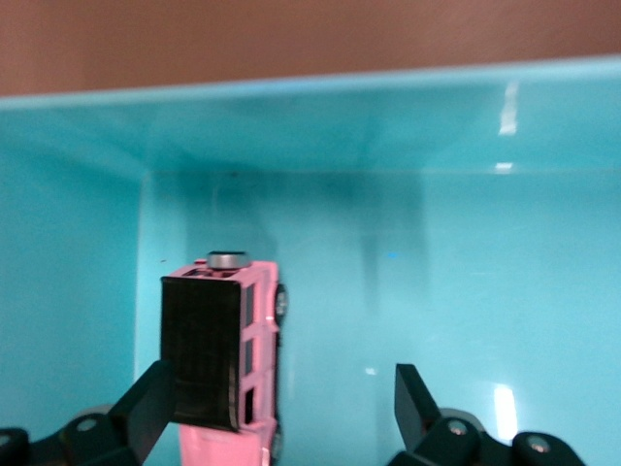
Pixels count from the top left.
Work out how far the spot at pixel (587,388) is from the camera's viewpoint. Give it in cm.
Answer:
17.7 cm
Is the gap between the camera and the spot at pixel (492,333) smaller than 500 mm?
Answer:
yes
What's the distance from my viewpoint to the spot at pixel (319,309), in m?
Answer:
0.206 m
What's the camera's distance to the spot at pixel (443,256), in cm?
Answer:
19.2 cm
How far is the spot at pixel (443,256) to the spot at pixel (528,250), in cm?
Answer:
4.0 cm
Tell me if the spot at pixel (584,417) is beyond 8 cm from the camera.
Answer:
yes
